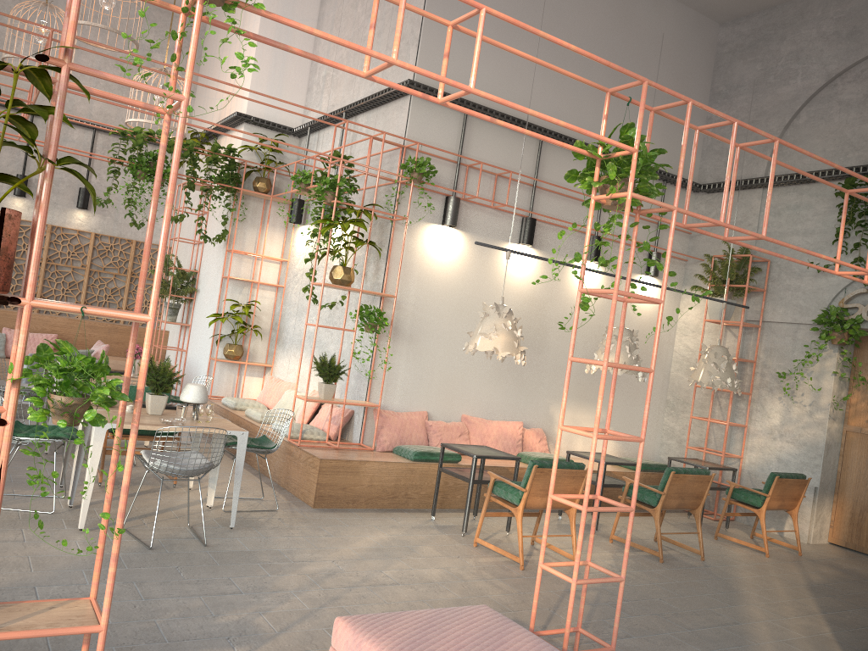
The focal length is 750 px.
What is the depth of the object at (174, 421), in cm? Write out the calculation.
Opposite edges: (161, 421), (185, 421)
Actual size ≈ 20.5 cm
Apparent size = 185 - 161 = 24 px
Depth = focal length * actual size / apparent size = 750 * 20.5 / 24 = 640.6 cm
